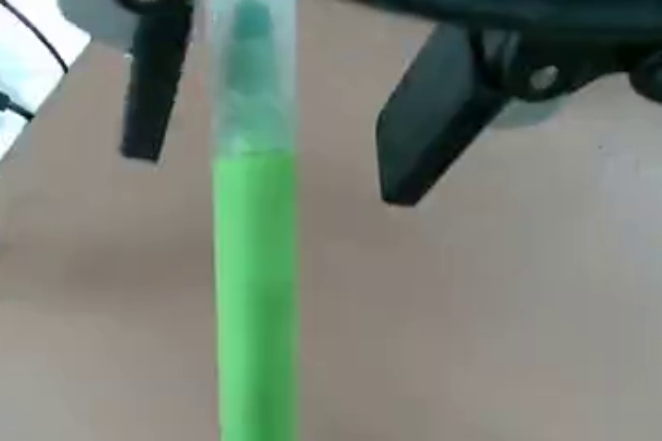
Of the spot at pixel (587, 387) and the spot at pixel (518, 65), the spot at pixel (518, 65) is higher.
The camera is 19 inches above the table.
